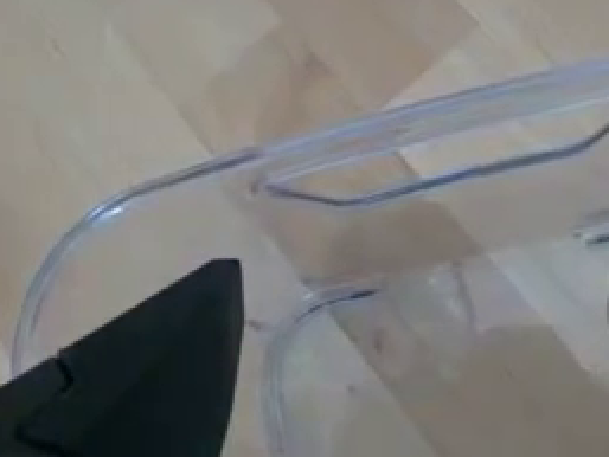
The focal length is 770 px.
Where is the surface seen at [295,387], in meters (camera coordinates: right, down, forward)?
(-0.002, 0.047, 0.238)

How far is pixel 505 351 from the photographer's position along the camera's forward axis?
0.22 m

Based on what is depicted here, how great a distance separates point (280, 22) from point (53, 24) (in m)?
0.09

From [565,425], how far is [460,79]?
0.11 metres

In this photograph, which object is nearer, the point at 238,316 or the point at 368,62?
the point at 238,316

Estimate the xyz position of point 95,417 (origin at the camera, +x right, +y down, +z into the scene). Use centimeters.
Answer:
(-1.7, 1.5, 6.6)

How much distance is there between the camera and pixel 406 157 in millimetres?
241

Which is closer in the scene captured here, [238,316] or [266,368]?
[238,316]

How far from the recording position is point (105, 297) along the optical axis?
0.26m

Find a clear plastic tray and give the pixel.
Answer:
(558, 119)

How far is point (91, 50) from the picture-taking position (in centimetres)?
27.7

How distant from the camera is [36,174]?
274mm

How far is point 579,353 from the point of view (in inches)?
8.59

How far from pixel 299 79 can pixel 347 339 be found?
3.40 inches

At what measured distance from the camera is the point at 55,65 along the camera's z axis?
28.0 cm

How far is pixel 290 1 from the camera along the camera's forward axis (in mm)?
261

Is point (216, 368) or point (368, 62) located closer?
point (216, 368)

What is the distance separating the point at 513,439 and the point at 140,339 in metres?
0.17
